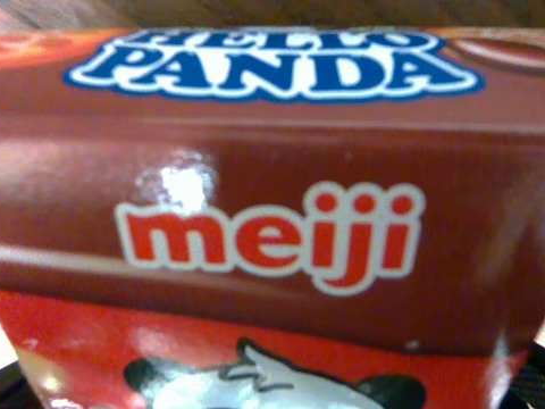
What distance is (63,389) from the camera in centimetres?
5.8

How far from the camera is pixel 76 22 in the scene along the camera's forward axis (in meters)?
0.06

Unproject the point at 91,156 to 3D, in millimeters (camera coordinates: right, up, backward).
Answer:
(-18, 5, -39)

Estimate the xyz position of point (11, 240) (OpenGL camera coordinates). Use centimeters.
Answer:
(-3.0, -0.4, -4.4)

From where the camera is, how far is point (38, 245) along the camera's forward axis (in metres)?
0.04

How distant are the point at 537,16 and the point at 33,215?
0.260 ft

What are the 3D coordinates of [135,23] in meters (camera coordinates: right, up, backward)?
(-0.022, 0.029, -0.060)

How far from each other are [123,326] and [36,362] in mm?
17

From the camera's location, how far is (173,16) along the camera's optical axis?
0.195 ft

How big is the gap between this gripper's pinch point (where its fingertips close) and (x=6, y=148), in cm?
7.6

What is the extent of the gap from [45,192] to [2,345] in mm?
89

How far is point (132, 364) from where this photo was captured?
53 mm

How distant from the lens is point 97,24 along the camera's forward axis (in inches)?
2.40

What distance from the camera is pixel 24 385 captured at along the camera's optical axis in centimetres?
6.4

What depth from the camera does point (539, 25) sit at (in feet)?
0.19

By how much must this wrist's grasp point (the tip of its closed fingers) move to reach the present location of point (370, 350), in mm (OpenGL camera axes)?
(8, 14, 46)

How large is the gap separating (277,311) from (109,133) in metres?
0.03

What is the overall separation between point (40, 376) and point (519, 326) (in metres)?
0.07

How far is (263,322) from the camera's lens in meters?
0.05
